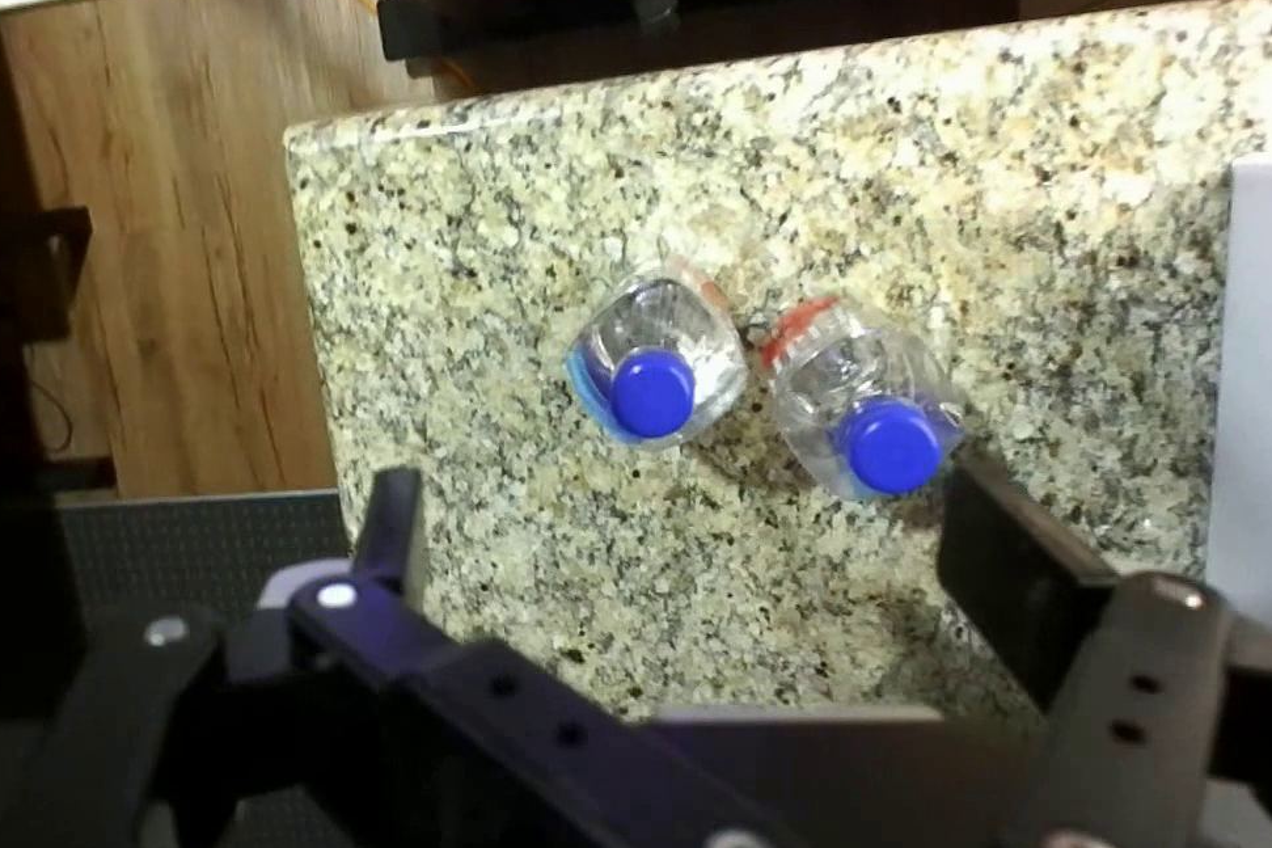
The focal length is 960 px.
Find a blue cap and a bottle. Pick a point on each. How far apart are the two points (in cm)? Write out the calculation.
Blue cap: at (653, 389), depth ≈ 33.0 cm
Bottle: at (867, 403), depth ≈ 34.5 cm
Difference in the image plane ≈ 7.9 cm
Depth difference = 34.5 - 33.0 = 1.5 cm
Total distance = √(difference in the image plane² + depth difference²) = √(7.9² + 1.5²) = 8.0 cm
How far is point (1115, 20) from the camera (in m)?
0.44
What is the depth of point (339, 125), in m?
0.51
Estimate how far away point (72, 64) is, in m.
1.40
